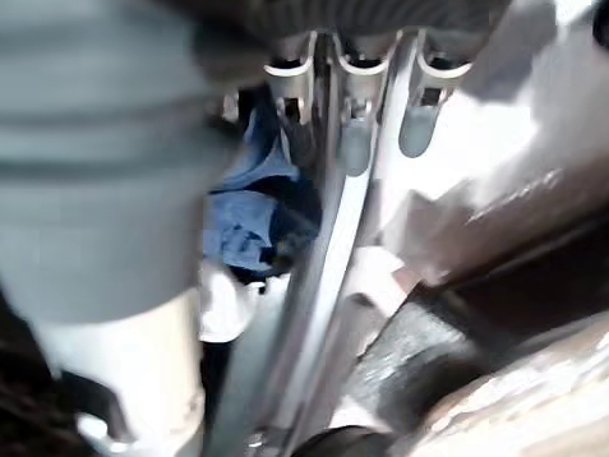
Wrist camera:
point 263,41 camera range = 6.5 cm.
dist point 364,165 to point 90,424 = 12.1 cm.
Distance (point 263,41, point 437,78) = 7.4 cm.
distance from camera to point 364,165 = 15.4 cm.
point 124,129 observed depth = 6.3 cm.
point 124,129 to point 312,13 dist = 3.3 cm.
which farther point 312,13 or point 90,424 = Point 90,424.
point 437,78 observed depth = 12.2 cm.
